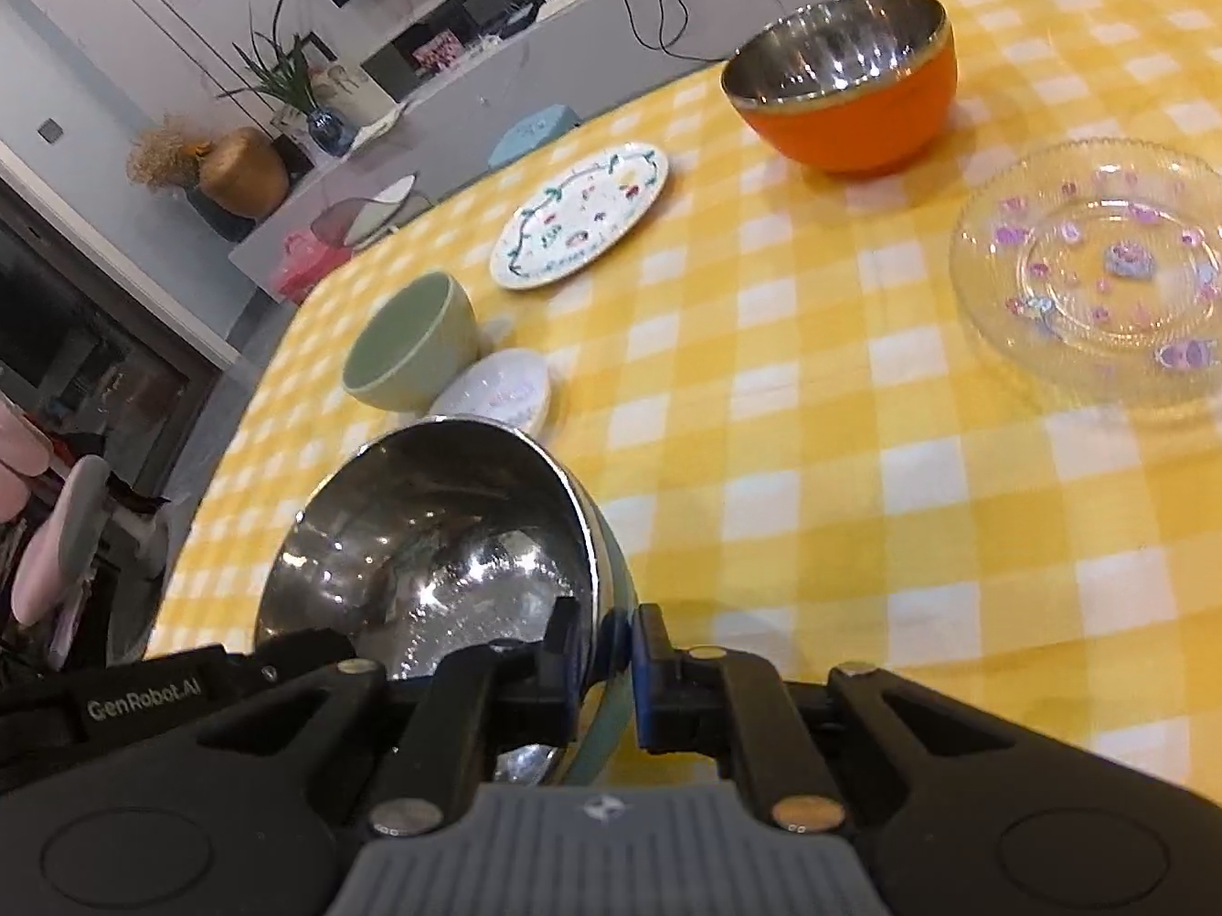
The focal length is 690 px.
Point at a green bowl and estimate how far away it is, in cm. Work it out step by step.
Pixel: (429, 353)
Endpoints: (360, 401), (466, 295)
Apparent span = sqrt((466 - 360)^2 + (401 - 295)^2) = 150 px
Real span: about 8.9 cm
Distance = focal length * real span / apparent span = 690 * 8.9 / 150 = 40.9 cm
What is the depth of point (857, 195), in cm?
32.0
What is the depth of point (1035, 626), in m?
0.172
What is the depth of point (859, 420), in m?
0.250
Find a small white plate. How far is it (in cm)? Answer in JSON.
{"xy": [505, 387], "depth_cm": 38.7}
